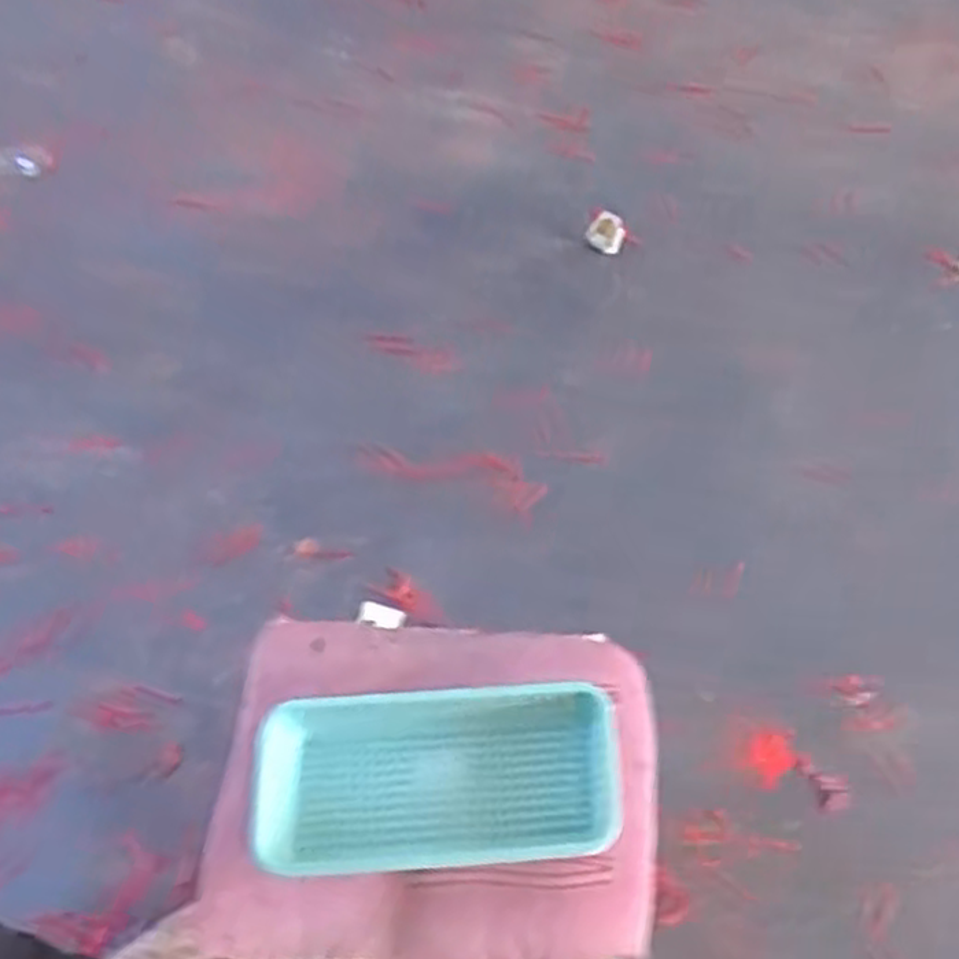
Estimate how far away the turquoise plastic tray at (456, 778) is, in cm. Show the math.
Endpoints: (251, 792), (620, 768)
Physical span ≈ 28.2 cm
Span in pixels = √((620 − 251)² + (792 − 768)²) = 370 px
Focal length ≈ 970 px
Depth = focal length × physical span ÷ span in pixels = 970 × 28.2 ÷ 370 = 73.9 cm
